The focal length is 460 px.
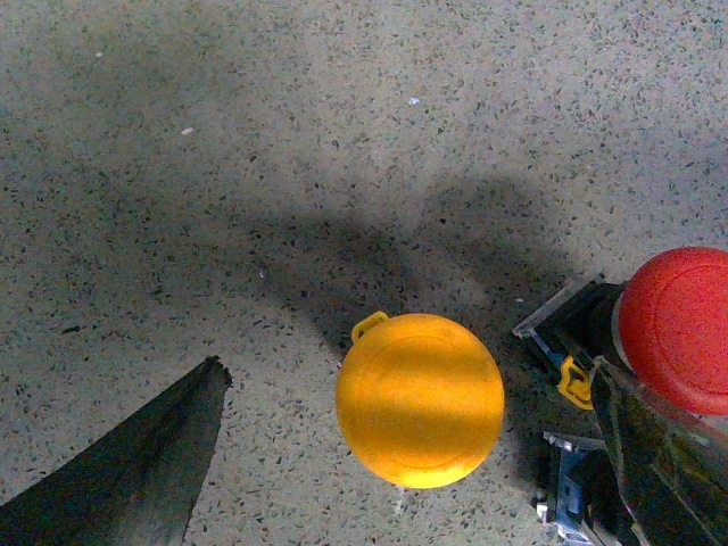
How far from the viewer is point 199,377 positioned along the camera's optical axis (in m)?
0.089

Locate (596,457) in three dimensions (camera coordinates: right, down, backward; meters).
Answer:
(0.075, 0.057, -0.145)

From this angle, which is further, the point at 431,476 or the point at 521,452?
the point at 521,452

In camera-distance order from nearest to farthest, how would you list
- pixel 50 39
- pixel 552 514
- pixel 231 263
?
pixel 552 514 → pixel 231 263 → pixel 50 39

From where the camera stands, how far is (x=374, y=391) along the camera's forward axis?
0.331 feet

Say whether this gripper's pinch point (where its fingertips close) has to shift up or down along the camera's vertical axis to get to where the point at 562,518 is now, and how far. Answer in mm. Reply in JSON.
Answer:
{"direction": "down", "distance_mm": 56}

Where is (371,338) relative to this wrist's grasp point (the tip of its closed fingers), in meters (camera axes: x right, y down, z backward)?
(-0.007, -0.008, -0.004)

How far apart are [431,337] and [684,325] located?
56mm

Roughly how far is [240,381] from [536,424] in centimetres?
11.5

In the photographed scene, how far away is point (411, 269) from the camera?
183 millimetres

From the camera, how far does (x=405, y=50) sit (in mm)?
203

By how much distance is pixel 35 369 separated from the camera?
177 millimetres

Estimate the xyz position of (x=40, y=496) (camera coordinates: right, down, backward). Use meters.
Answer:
(-0.044, 0.030, -0.061)

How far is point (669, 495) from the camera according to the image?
3.02 inches

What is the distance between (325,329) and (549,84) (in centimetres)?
14.6

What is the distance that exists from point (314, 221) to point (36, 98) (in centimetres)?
13.6

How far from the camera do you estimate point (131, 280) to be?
182 millimetres

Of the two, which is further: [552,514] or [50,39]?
[50,39]

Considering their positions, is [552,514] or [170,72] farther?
[170,72]

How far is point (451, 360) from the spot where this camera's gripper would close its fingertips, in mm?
11

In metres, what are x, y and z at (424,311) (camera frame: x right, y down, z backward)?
(0.024, 0.012, -0.180)

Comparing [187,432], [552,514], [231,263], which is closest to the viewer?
[187,432]

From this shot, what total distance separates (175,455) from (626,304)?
0.102m

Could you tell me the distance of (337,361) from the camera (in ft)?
0.581

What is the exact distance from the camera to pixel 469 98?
0.650 feet

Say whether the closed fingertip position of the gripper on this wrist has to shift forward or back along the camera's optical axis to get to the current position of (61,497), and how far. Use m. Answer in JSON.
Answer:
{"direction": "back", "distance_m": 0.041}

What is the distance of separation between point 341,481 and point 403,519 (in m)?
0.027
